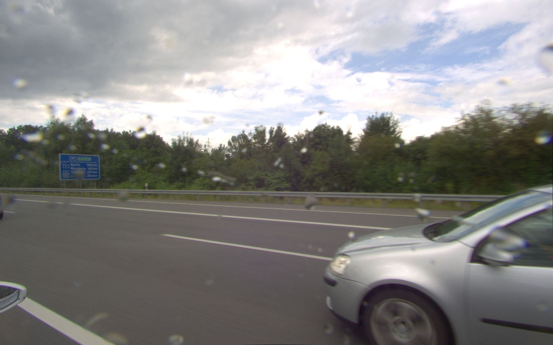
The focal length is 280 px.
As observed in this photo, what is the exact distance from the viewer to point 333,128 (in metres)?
40.5

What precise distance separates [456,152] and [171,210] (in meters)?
21.1

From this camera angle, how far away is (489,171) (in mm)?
21429

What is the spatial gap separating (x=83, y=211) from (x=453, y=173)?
25567 mm

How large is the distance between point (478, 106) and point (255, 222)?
2039 centimetres

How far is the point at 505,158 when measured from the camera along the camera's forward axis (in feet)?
69.4

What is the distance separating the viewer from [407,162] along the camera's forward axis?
28043 millimetres

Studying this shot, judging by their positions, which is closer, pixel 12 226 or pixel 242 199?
pixel 12 226

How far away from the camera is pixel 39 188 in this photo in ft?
113

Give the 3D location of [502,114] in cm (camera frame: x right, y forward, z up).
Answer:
(1652, 2067, 444)

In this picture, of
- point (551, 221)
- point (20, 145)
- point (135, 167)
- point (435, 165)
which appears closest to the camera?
point (551, 221)

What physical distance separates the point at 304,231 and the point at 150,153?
164 feet

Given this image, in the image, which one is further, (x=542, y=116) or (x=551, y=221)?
(x=542, y=116)

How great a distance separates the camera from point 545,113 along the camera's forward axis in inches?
728

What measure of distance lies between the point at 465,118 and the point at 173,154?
116 ft

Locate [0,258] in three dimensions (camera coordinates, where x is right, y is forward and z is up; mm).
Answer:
(-5508, 5629, -1552)

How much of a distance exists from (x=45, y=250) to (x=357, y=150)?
89.5 feet

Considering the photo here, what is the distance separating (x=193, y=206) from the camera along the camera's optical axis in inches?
668

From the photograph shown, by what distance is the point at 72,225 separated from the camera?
9.92 m

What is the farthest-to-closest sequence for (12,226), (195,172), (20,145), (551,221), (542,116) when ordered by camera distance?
(195,172) > (20,145) > (542,116) > (12,226) > (551,221)

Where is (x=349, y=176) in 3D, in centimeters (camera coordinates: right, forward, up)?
(726, 2811, 12)

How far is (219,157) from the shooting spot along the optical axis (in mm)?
36342

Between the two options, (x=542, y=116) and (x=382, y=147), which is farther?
(x=382, y=147)
